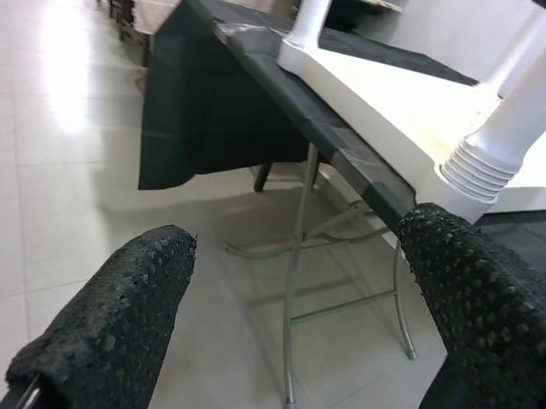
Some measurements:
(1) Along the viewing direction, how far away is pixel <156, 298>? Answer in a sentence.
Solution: Seen from the camera, pixel <156, 298> lies at a depth of 0.075 metres.
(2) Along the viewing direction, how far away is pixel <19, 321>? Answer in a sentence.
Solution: Seen from the camera, pixel <19, 321> lies at a depth of 0.799 metres.
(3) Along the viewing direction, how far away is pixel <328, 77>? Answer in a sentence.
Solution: Seen from the camera, pixel <328, 77> lies at a depth of 0.485 metres.
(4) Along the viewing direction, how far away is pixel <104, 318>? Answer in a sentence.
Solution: Seen from the camera, pixel <104, 318> lies at a depth of 0.060 metres.
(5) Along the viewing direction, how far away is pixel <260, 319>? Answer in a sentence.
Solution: Seen from the camera, pixel <260, 319> lies at a depth of 0.968 metres.
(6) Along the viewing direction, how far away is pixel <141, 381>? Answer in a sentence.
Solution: Seen from the camera, pixel <141, 381> lies at a depth of 0.069 metres.
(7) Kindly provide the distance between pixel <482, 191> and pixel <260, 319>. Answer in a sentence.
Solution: Going straight from pixel <482, 191> to pixel <260, 319> covers 0.790 metres.
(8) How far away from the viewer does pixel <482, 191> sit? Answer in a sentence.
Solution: The scene depth at pixel <482, 191> is 0.282 metres.
